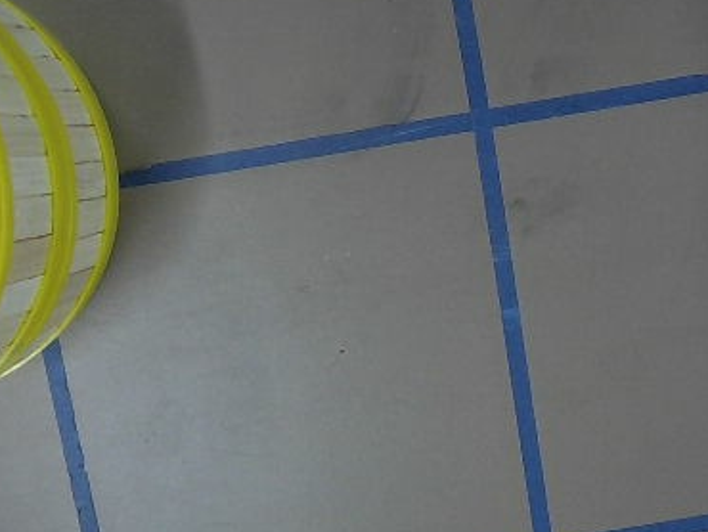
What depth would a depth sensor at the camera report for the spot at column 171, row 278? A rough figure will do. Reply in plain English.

Roughly 19 in from the viewpoint.

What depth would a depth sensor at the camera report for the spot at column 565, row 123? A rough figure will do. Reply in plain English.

Roughly 18 in from the viewpoint.

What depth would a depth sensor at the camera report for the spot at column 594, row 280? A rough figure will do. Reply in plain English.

Roughly 18 in from the viewpoint.

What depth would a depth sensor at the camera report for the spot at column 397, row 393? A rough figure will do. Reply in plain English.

Roughly 19 in from the viewpoint.

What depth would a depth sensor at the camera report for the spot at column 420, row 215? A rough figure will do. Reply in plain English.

Roughly 18 in from the viewpoint.

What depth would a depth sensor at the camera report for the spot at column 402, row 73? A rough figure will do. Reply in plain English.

Roughly 18 in from the viewpoint.

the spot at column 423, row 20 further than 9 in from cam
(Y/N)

Y

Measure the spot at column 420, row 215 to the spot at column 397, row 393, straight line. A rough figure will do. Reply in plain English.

4 in

